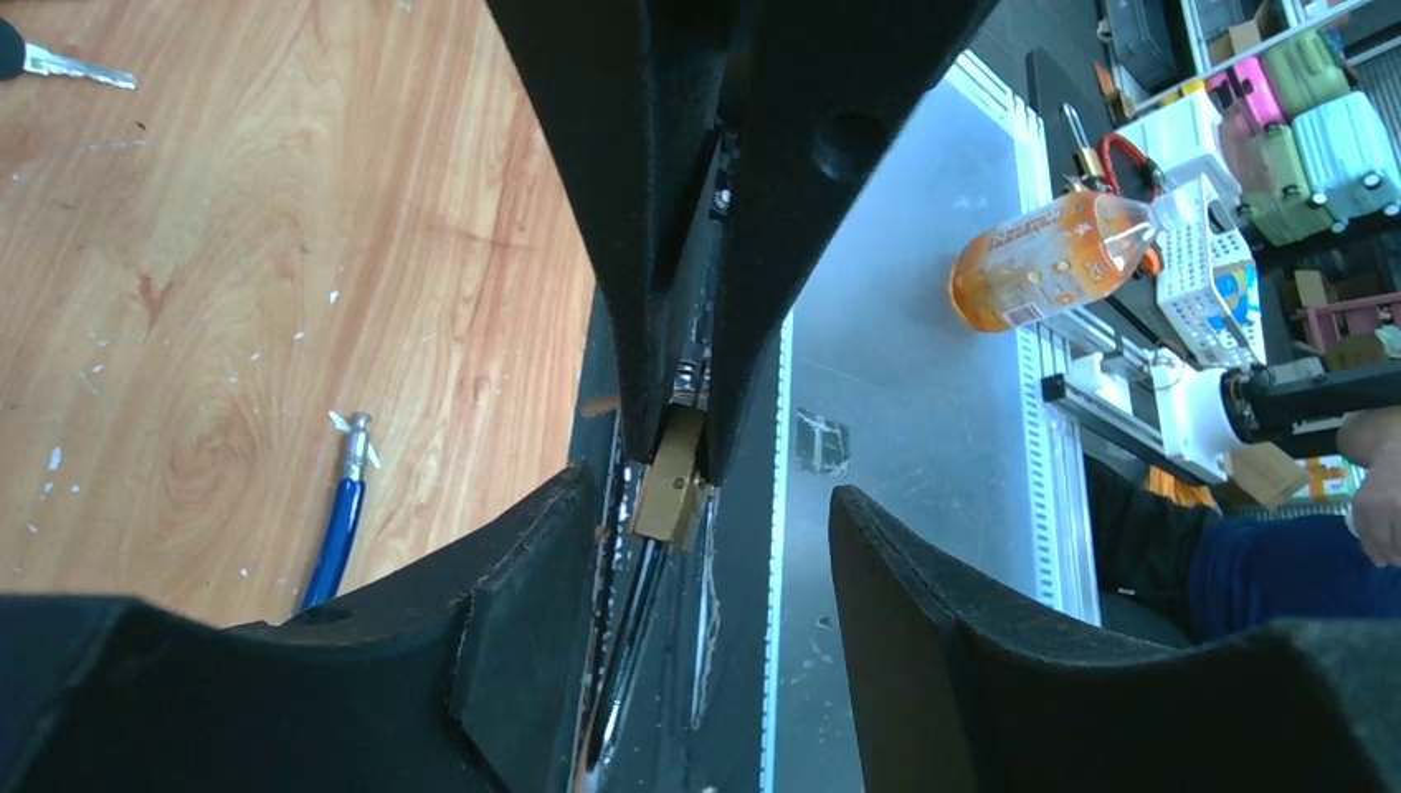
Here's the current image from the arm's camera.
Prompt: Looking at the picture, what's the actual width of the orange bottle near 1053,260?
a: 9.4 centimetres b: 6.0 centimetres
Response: a: 9.4 centimetres

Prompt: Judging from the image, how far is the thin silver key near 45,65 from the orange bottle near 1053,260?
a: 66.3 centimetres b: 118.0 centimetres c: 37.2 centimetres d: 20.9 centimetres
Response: a: 66.3 centimetres

